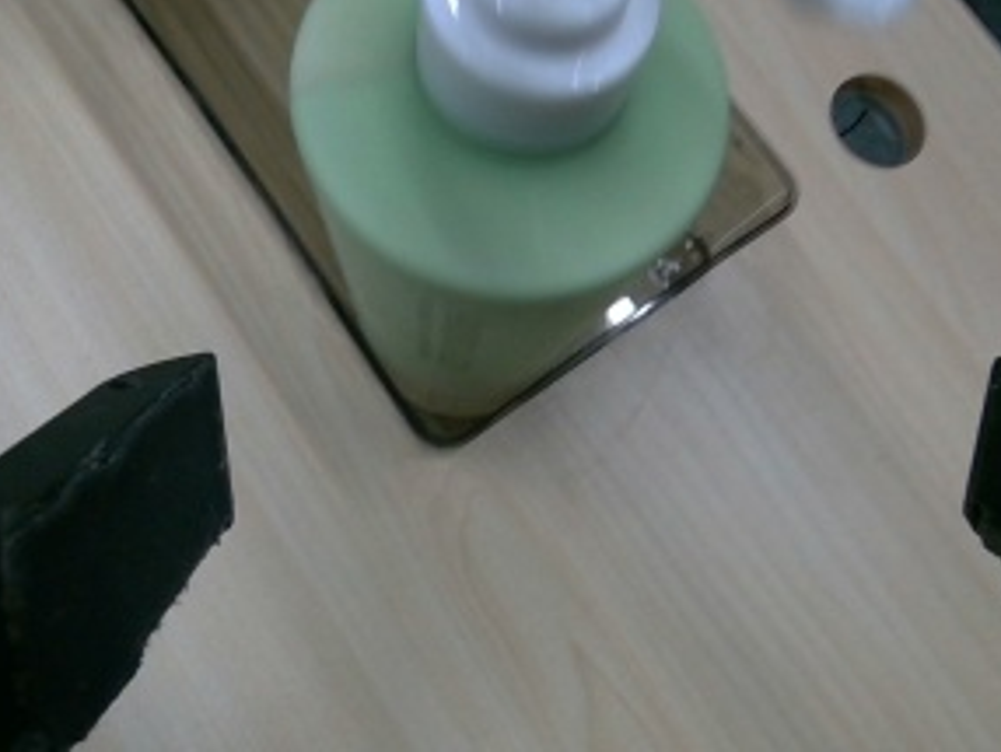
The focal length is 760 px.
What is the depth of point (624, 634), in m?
0.30
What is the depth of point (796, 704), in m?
0.30
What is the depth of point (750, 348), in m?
0.33
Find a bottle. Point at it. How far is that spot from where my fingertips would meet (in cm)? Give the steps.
Where the fingertips would meet: at (587, 376), depth ≈ 11.2 cm
Bottle: at (509, 96), depth ≈ 11.6 cm
Ahead = object depth − fingertip depth = 11.6 − 11.2 = 0.4 cm
Right of the fingertips ≈ -1.2 cm
Down from the fingertips ≈ -4.2 cm
Distance = √(ahead² + right² + down²) = √(0.4² + (-1.2)² + (-4.2)²) = 4.4 cm
